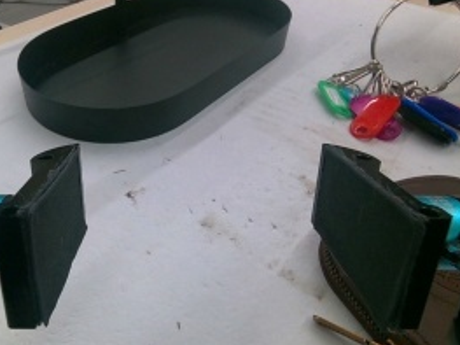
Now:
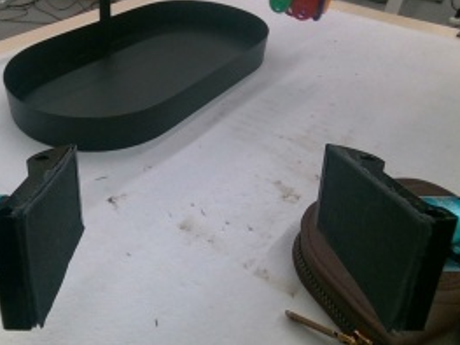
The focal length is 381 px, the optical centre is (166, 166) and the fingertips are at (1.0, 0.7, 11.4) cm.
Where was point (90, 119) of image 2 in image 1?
[107, 110]
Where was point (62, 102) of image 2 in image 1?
[77, 91]
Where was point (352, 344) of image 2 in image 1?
out of view
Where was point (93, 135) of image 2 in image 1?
[109, 126]
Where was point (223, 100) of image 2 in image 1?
[244, 88]
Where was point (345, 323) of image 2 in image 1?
[377, 331]
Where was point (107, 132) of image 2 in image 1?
[124, 123]
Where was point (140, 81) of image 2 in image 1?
[157, 68]
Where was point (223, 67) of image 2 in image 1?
[243, 54]
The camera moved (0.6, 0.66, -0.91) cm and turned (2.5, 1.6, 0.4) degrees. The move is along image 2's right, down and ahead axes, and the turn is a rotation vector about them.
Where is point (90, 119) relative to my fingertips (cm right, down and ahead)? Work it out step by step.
In image 1: (107, 110)
Lens distortion: small
Corrected for the turn = (107, 110) rotated by (-2.5, -1.6, -0.4) degrees = (96, 127)
Parallax in y = 127 - 119 = 8 px, too small to triangulate
Estimated depth ~ 26.4 cm
Right of the camera = (x - centre x) * depth / focal length = (90 - 166) * 26.4 / 381 = -5.3 cm
Down from the camera = (y - centre y) * depth / focal length = (119 - 166) * 26.4 / 381 = -3.3 cm
From the fingertips = (right, down, depth) - fingertips = (-5.3, -3.3, 26.4) - (1.0, 0.7, 11.4) = (-6.3, -4.0, 15.0) cm
Between the fingers? no
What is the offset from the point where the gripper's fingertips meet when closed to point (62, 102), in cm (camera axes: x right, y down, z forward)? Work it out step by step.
In image 1: (77, 91)
Lens distortion: small
Corrected for the turn = (77, 91) rotated by (-2.5, -1.6, -0.4) degrees = (66, 108)
Parallax in y = 108 - 102 = 6 px, too small to triangulate
Estimated depth ~ 33.3 cm
Right of the camera = (x - centre x) * depth / focal length = (62 - 166) * 33.3 / 381 = -9.1 cm
Down from the camera = (y - centre y) * depth / focal length = (102 - 166) * 33.3 / 381 = -5.6 cm
From the fingertips = (right, down, depth) - fingertips = (-9.1, -5.6, 33.3) - (1.0, 0.7, 11.4) = (-10.1, -6.3, 21.9) cm
Between the fingers? no
